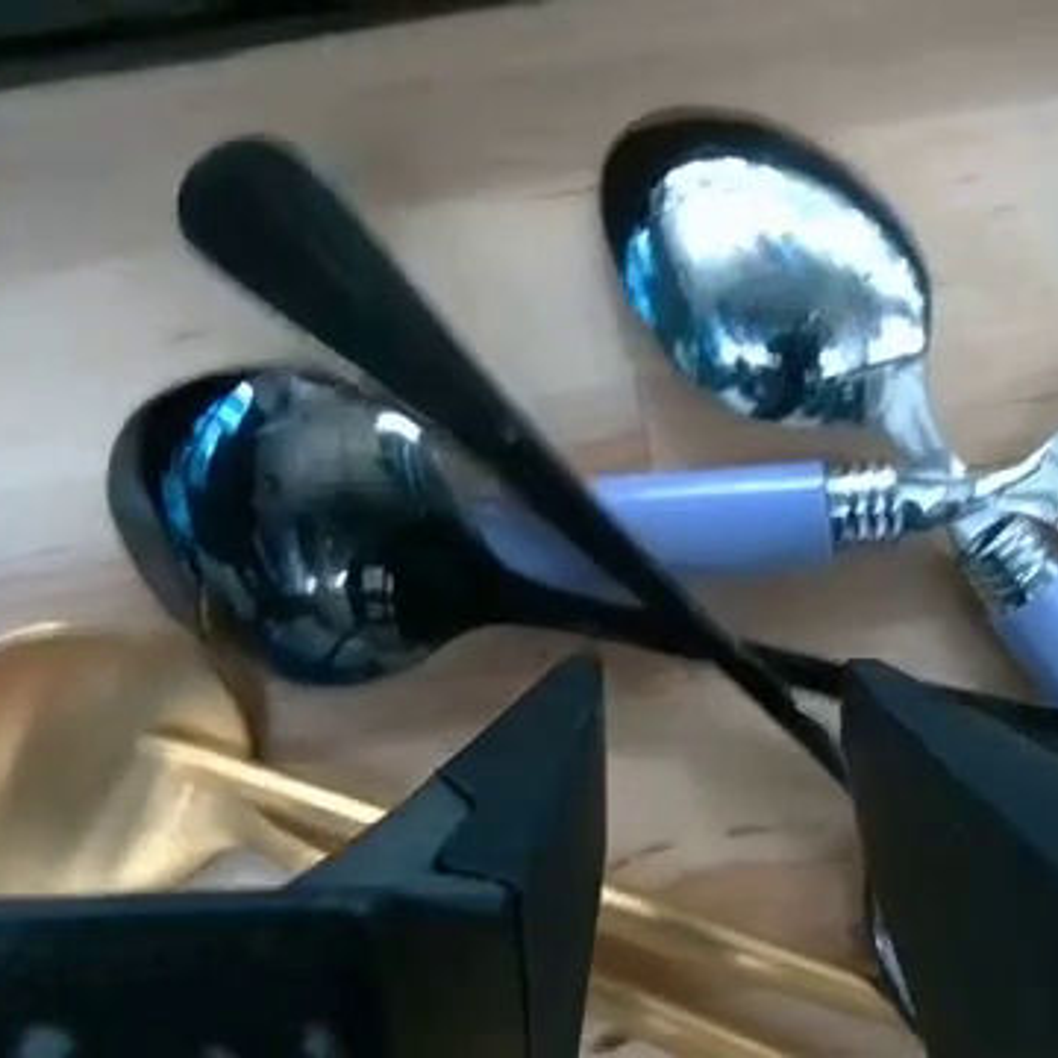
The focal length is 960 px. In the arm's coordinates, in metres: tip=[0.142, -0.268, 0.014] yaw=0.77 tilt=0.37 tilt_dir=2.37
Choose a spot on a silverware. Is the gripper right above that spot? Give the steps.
Silverware: pixel (671, 559)
Going straight down, the gripper lands at: (740, 671)
Offset right in the image ≈ -0.009 m
Offset up in the image ≈ 0.015 m
Image right, in the arm's axes = (cos(yaw), sin(yaw)) = (cos(0.77), sin(0.77)) = (0.718, 0.696)
Image up, in the arm's axes = (-sin(yaw), cos(yaw)) = (-0.696, 0.718)
Move = offset right × image right + offset up × image up = -0.009 × (0.718, 0.696) + 0.015 × (-0.696, 0.718) = (-0.017, 0.005) m
Goal = tip + move = (0.142, -0.268) + (-0.017, 0.005) = (0.125, -0.263) m
Length of the move = √((-0.017)² + 0.005²) = 0.018 m
Lined up (within 0.02 m)? 0.018 < 0.02, so yes
